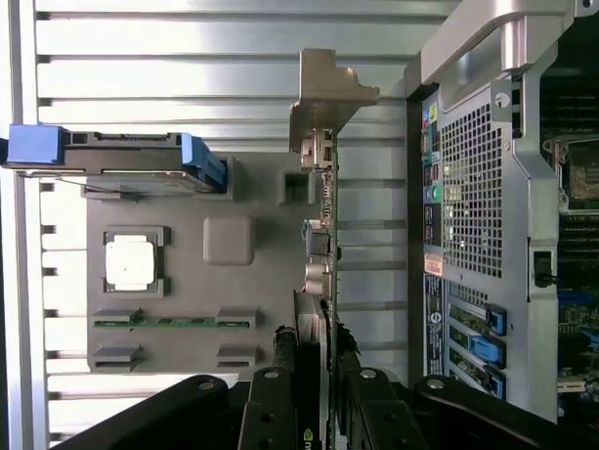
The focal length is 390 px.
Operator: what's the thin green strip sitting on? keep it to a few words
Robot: the grey fixture board
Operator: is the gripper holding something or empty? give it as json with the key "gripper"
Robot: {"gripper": "holding something"}
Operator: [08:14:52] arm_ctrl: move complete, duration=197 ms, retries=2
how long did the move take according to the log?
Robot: the move took 197 ms.
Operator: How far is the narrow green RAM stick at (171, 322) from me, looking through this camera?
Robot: 344 millimetres
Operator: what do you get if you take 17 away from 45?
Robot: it's 28
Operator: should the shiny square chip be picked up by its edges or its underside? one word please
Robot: edges
